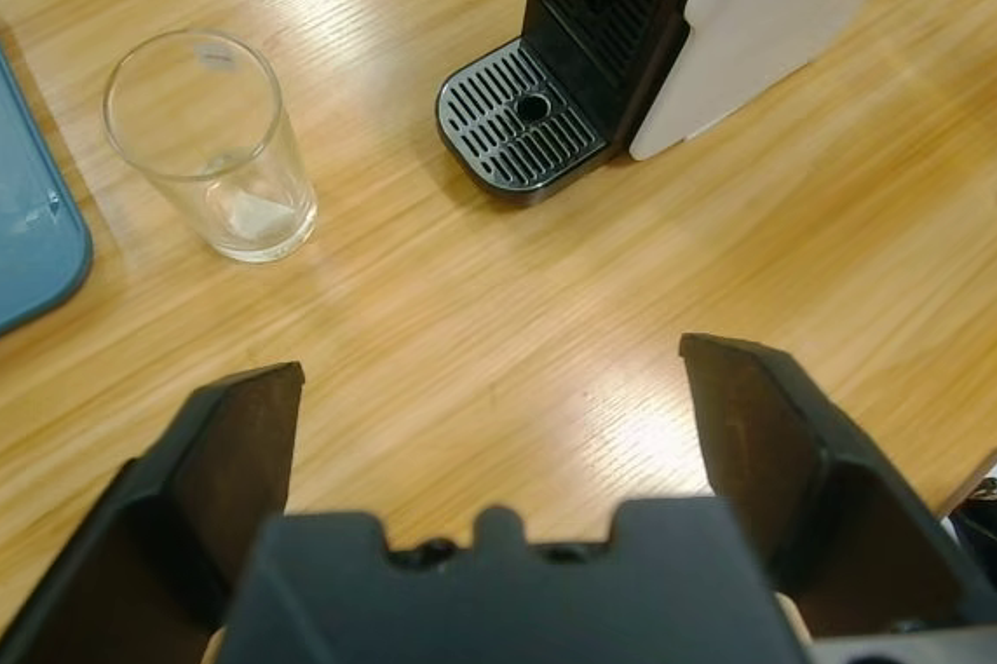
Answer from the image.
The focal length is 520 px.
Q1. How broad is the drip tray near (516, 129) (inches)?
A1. I'd estimate 3 inches.

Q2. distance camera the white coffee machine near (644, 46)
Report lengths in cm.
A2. Roughly 23 centimetres.

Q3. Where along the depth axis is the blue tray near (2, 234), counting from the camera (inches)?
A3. I'd estimate 11 inches.

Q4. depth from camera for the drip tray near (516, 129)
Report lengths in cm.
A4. About 29 centimetres from the camera.

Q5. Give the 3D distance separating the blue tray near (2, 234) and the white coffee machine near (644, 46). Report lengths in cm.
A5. Estimated: 34 centimetres.

